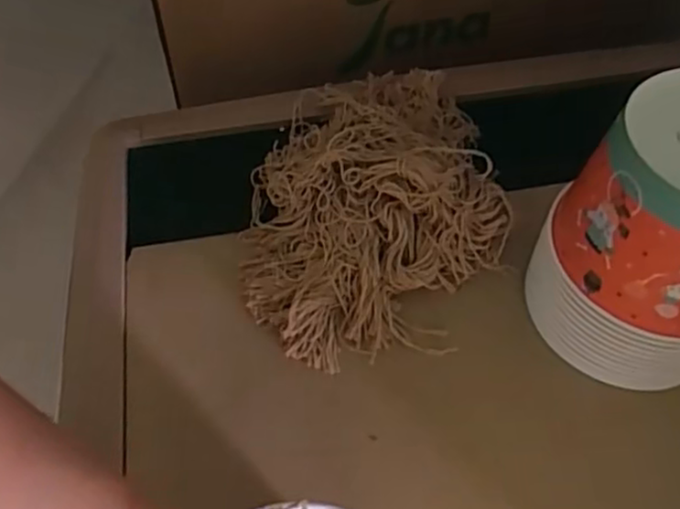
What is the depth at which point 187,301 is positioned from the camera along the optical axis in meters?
0.63

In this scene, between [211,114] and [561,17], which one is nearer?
[211,114]

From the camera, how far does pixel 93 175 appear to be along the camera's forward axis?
0.75m

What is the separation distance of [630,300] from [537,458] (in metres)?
0.15

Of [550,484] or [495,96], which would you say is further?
[495,96]

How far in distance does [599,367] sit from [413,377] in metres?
0.15

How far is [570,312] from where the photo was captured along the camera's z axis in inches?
21.82

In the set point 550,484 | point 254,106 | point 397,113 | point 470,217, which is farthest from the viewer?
point 254,106

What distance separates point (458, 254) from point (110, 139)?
15.78 inches

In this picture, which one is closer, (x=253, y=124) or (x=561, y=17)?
(x=253, y=124)

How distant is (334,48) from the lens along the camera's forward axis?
2.935ft

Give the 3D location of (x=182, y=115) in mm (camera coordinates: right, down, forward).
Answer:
(-178, -157, 743)

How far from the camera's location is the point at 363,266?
608mm

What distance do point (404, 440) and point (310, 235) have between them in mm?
195

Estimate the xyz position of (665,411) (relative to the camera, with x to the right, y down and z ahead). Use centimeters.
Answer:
(26.0, 12.3, 58.0)

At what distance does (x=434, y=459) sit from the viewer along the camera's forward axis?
0.56m

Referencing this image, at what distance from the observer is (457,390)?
58.7 cm

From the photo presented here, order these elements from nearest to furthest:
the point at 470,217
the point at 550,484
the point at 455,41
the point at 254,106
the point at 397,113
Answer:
the point at 550,484 → the point at 470,217 → the point at 397,113 → the point at 254,106 → the point at 455,41

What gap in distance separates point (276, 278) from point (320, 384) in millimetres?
101

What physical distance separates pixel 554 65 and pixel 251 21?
0.37m

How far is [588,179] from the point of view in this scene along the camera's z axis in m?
0.50

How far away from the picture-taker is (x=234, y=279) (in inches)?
25.15

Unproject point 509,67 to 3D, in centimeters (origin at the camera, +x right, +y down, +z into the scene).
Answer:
(19.5, -21.8, 77.9)
